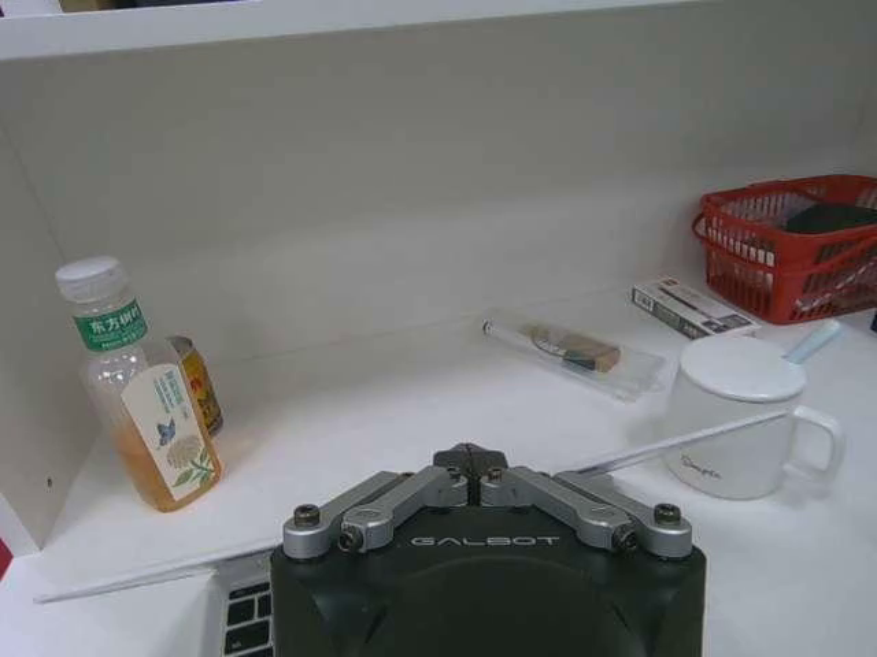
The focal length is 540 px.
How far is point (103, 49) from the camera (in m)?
0.280
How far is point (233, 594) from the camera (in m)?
0.361
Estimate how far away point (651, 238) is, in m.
0.707
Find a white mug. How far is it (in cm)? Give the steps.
Location: (732, 377)
Opposite edges: (752, 338), (752, 497)
Apparent size = 497 - 338 = 159 px
Real size: about 11.9 cm
Depth = focal length * real size / apparent size = 540 * 11.9 / 159 = 40.4 cm
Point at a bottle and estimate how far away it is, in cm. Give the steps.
Location: (132, 375)
Opposite edges: (84, 260), (188, 503)
Apparent size = sqrt((188 - 84)^2 + (503 - 260)^2) = 264 px
Real size: about 20.6 cm
Depth = focal length * real size / apparent size = 540 * 20.6 / 264 = 42.1 cm
